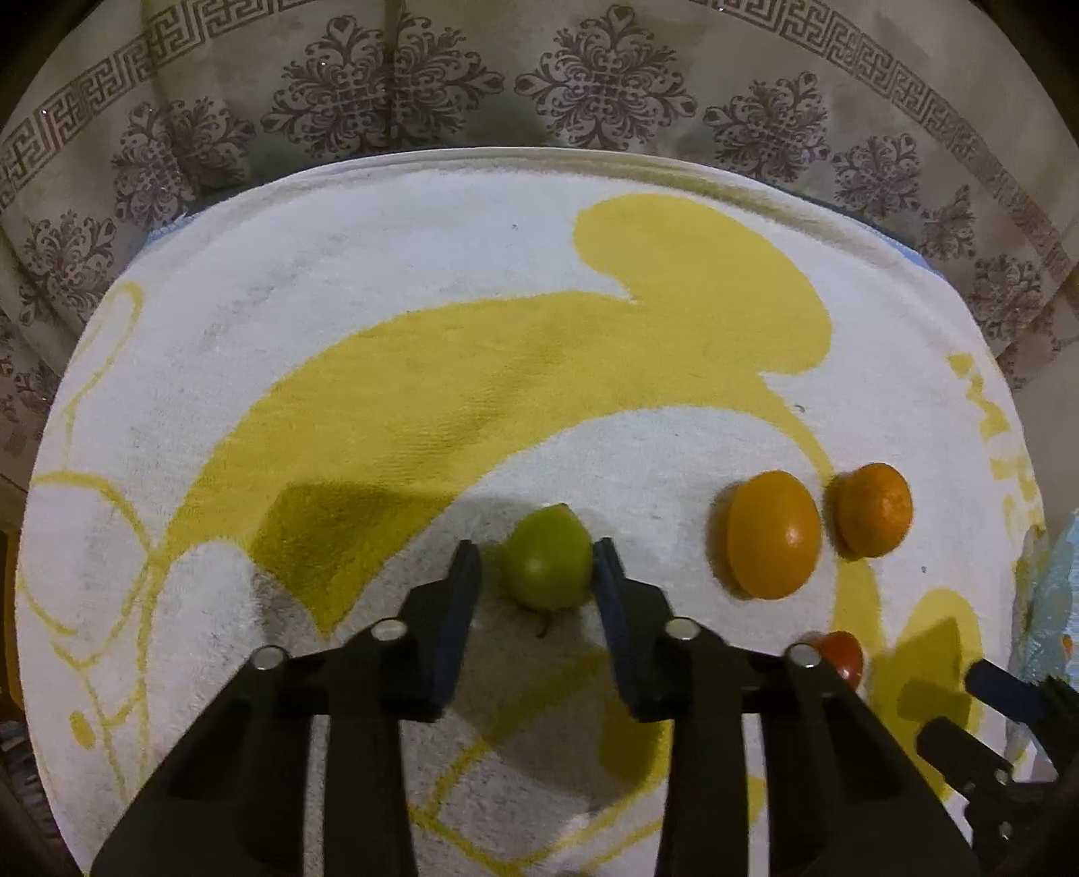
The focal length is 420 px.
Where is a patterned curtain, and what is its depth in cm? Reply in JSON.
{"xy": [539, 88], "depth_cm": 21.3}
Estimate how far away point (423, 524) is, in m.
0.125
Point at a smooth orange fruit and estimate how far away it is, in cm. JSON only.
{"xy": [775, 543], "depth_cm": 11.0}
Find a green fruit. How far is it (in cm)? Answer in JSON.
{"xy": [547, 566], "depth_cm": 11.0}
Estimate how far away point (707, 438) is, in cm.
14.8
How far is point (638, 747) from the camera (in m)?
0.105
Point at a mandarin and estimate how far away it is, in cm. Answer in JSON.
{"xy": [875, 509], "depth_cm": 11.8}
